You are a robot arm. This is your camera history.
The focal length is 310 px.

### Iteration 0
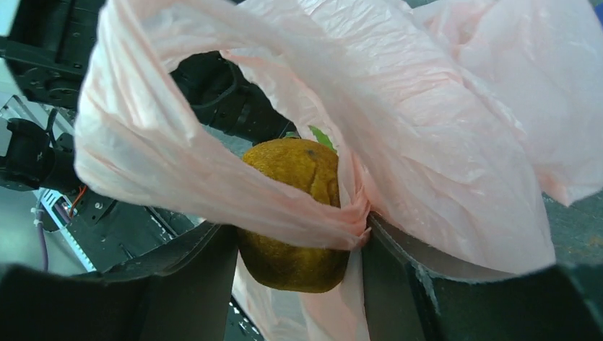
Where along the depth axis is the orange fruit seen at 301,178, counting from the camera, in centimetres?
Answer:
12.5 centimeters
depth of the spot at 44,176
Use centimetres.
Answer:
44.6 centimeters
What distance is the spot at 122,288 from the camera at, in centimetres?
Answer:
5.0 centimeters

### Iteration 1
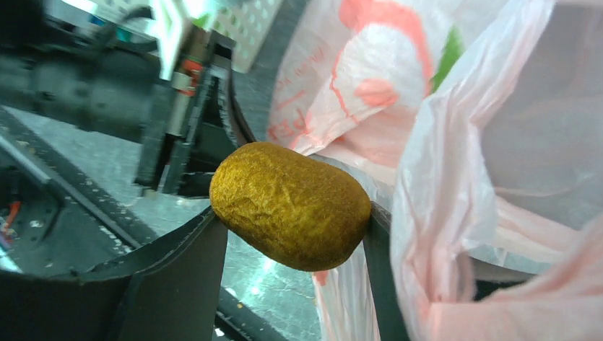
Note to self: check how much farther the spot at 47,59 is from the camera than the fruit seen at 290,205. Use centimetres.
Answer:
5.2 centimeters
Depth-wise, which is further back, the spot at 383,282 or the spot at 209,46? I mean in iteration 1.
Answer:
the spot at 209,46
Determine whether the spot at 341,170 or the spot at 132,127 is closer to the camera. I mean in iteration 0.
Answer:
the spot at 132,127
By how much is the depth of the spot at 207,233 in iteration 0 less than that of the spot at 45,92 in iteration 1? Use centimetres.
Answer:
6.3 centimeters
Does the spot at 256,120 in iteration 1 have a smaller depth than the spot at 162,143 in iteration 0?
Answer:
nope
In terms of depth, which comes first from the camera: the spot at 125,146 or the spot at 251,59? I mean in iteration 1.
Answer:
the spot at 251,59
